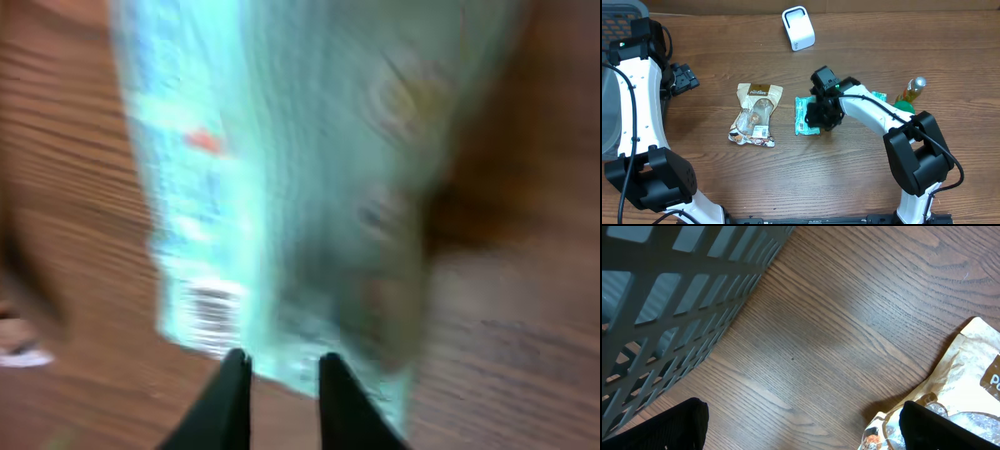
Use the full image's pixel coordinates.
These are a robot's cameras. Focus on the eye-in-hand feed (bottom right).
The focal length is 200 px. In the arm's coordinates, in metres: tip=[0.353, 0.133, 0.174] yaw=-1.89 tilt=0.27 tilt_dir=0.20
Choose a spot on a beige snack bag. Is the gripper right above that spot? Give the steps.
Beige snack bag: pixel (956, 380)
Where the gripper would land: (819, 334)
Gap right in the picture: about 0.161 m
Gap up in the picture: about -0.042 m
Picture right, in the arm's axes = (cos(yaw), sin(yaw)) = (cos(-1.89), sin(-1.89)) = (-0.314, -0.949)
Picture up, in the arm's axes = (-sin(yaw), cos(yaw)) = (0.949, -0.314)
Move = gap right * picture right + gap up * picture up = 0.161 * (-0.314, -0.949) + (-0.042) * (0.949, -0.314) = (-0.090, -0.140) m
New position = tip + move = (0.353, 0.133) + (-0.090, -0.140) = (0.263, -0.007) m
Distance to move = sqrt((-0.090)^2 + (-0.140)^2) = 0.166 m
Lined up (within 0.02 m)? 0.166 >= 0.02, so no
